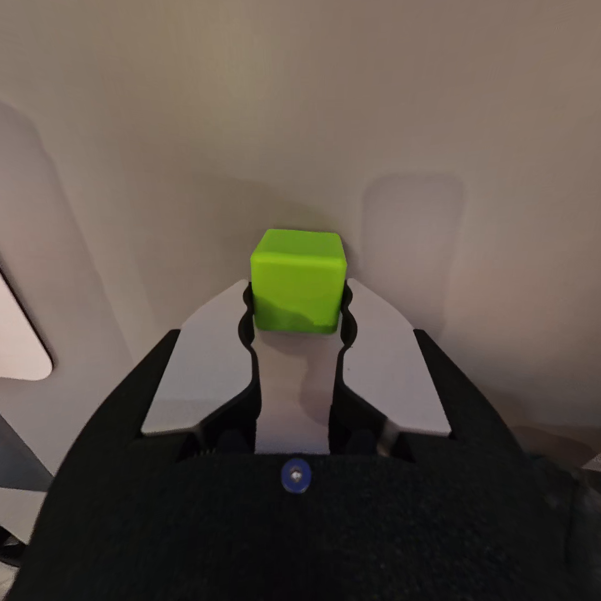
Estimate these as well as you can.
how far is the grey table at (292, 130) from the bright green cube at (297, 283) in real life
Answer in millimeters. approx. 72 mm
Please estimate how far the spot at (255, 405) lies from the spot at (472, 572). Answer in millimeters. approx. 55 mm
Is the grey table at (292, 130) less than 70 mm out from the lens? Yes or no? no
What's the range from the camera to the bright green cube at (297, 283)? Answer in millimeters. approx. 109 mm
How much extra distance from the camera does the spot at (574, 266) have compared with the spot at (198, 122)? Answer in millimeters. approx. 24 mm
How far into the scene is the spot at (472, 572), counting from the camera? Answer in millimeters. approx. 38 mm
